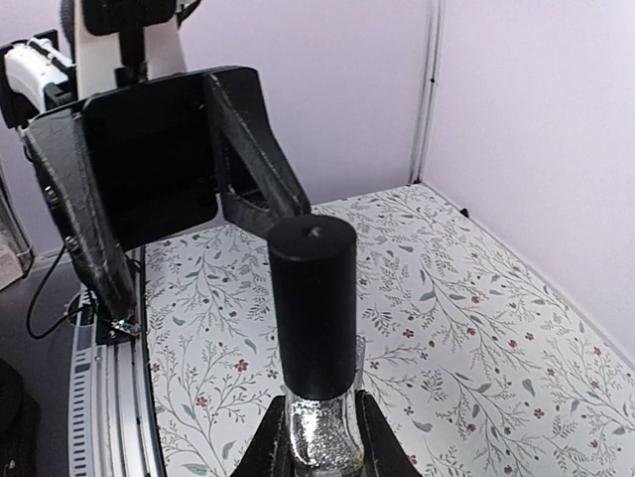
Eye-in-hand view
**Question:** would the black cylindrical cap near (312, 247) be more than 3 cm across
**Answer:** Nope.

